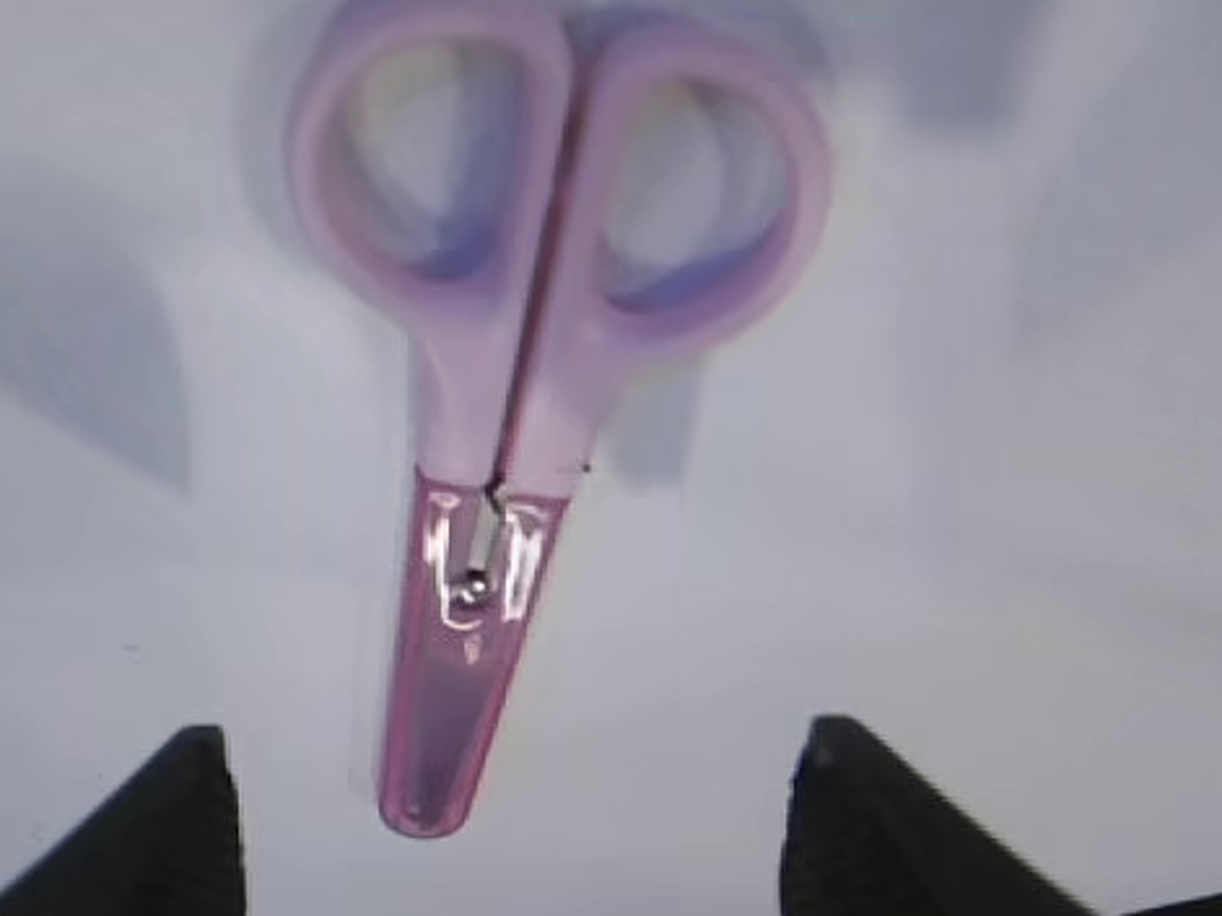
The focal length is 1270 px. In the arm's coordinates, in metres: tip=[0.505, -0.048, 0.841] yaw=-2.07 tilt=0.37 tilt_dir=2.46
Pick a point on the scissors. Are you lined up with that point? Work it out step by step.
Scissors: at (527, 346)
Spot straight below the gripper: (524, 486)
Error right in the picture ≈ -0.001 m
Error up in the picture ≈ 0.018 m
Picture right, in the arm's axes = (cos(yaw), sin(yaw)) = (cos(-2.07), sin(-2.07)) = (-0.479, -0.878)
Picture up, in the arm's axes = (-sin(yaw), cos(yaw)) = (0.878, -0.479)
Move = error right × picture right + error up × picture up = -0.001 × (-0.479, -0.878) + 0.018 × (0.878, -0.479) = (0.016, -0.008) m
Goal = tip + move = (0.505, -0.048) + (0.016, -0.008) = (0.521, -0.056) m
Length of the move = √(0.016² + (-0.008)²) = 0.018 m
Lined up (within 0.02 m)? 0.018 < 0.02, so yes
